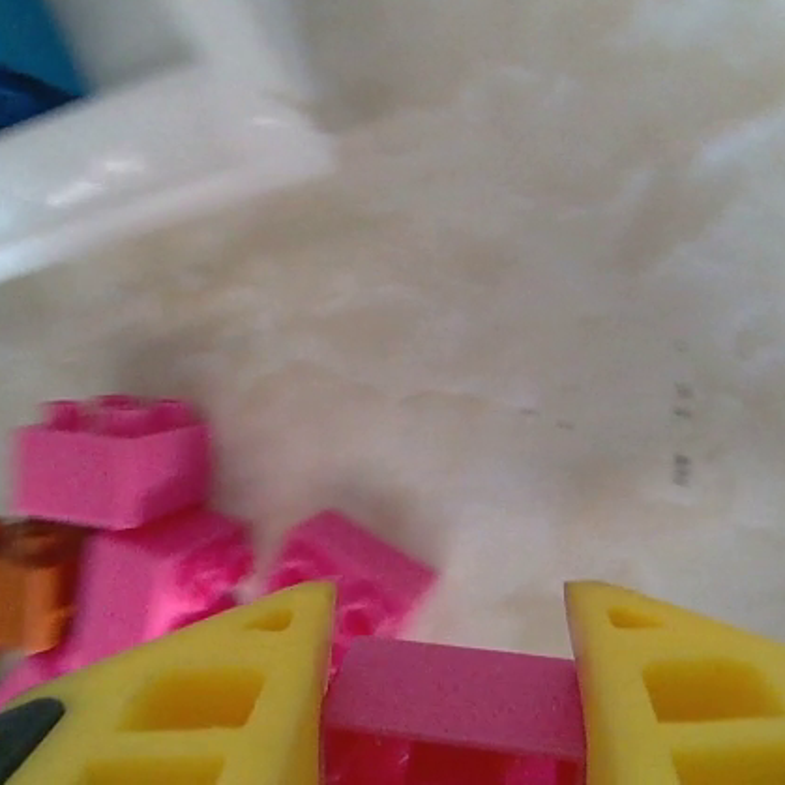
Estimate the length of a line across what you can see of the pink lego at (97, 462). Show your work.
Actual size ~ 4.3 cm
Opposite edges: (14, 462), (210, 462)
Size in the image = 210 - 14 = 196 px
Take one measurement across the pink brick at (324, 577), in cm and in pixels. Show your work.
Actual size ~ 3.0 cm
Opposite edges: (283, 548), (400, 629)
Size in the image = sqrt((400 - 283)**2 + (629 - 548)**2) = 142 px
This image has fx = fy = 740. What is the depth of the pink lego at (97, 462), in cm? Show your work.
Distance from the camera = focal length * actual size / size in the image = 740 * 4.3 / 196 = 16.2 cm
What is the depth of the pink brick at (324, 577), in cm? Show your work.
Distance from the camera = focal length * actual size / size in the image = 740 * 3.0 / 142 = 15.6 cm
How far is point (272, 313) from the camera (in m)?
0.178
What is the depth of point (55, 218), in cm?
15.3
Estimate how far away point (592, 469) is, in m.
0.157
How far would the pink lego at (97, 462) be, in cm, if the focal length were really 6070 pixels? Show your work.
Distance from the camera = focal length * actual size / size in the image = 6070 * 4.3 / 196 = 133.2 cm
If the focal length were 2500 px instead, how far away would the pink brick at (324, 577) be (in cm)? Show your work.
Distance from the camera = focal length * actual size / size in the image = 2500 * 3.0 / 142 = 52.8 cm
